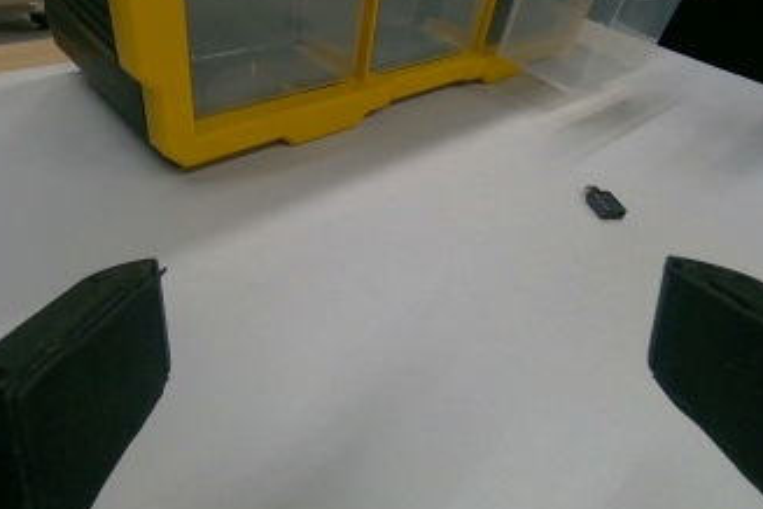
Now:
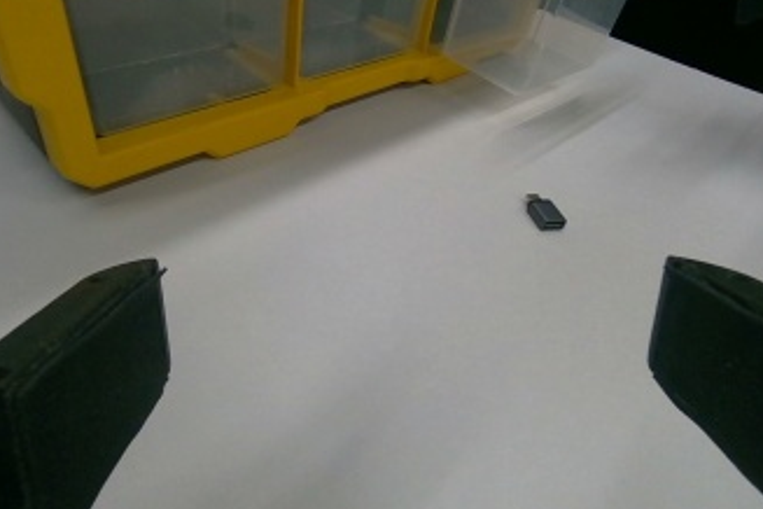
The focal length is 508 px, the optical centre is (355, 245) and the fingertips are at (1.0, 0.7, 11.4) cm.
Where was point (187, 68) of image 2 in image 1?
[262, 62]
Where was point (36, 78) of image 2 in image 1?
[154, 58]
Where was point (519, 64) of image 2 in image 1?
[568, 66]
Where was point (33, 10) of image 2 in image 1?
out of view
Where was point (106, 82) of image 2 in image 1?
[202, 69]
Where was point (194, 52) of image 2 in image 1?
[269, 47]
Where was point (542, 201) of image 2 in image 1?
[601, 192]
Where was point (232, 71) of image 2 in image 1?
[304, 65]
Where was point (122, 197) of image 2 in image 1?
[209, 177]
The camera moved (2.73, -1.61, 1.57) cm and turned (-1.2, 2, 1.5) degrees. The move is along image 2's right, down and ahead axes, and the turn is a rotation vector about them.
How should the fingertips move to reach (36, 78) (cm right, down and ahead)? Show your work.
Same point in image 1: (154, 58)
Lens distortion: small
Without the rotation = (154, 58) rotated by (1.2, -2, -1.5) degrees = (126, 49)
Shift in x = 126 - 36 = 90 px
Pixels from centre = 126 - 355 = -229 px
Depth = (focal length * move right - pixels from centre * move ahead) / shift = (508 * 2.73 - (-229) * 1.57) / 90 = (1386.84 - (-359.53)) / 90 = 1746.37 / 90 = 19.4 cm
Right of the camera ≈ -12.3 cm
Down from the camera ≈ -6.5 cm
From the fingertips = (right, down, depth) - fingertips = (-12.3, -6.5, 19.4) - (1.0, 0.7, 11.4) = (-13.3, -7.2, 8.0) cm
Between the fingers? no
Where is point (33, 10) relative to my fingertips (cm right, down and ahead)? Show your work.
Same point in image 1: out of view, so can't triangulate
Depth by eye ≈ 17.8 cm
Right of the camera = (x - centre x) * depth / focal length = (33 - 355) * 17.8 / 508 = -11.3 cm
Down from the camera = (y - centre y) * depth / focal length = (10 - 245) * 17.8 / 508 = -8.2 cm
From the fingertips = (right, down, depth) - fingertips = (-11.3, -8.2, 17.8) - (1.0, 0.7, 11.4) = (-12.3, -8.9, 6.4) cm
Between the fingers? no
